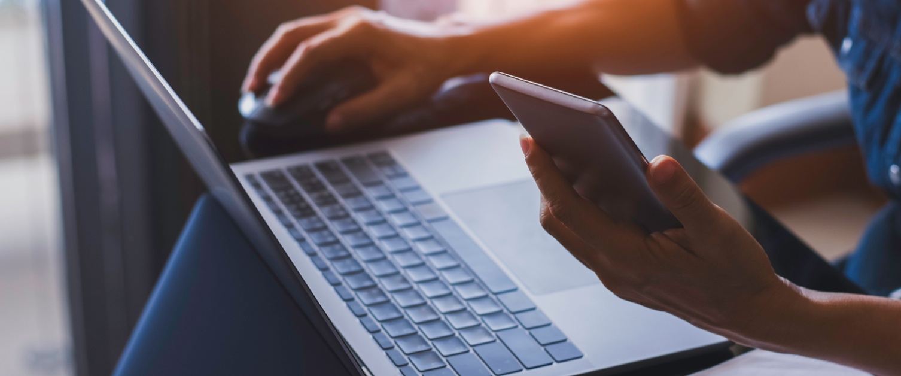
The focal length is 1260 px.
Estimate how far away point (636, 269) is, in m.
0.681
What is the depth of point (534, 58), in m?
1.115
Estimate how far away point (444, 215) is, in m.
0.872
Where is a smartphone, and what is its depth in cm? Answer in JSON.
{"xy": [587, 149], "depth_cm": 65.4}
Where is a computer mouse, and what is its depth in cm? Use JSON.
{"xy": [308, 98], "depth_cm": 97.2}
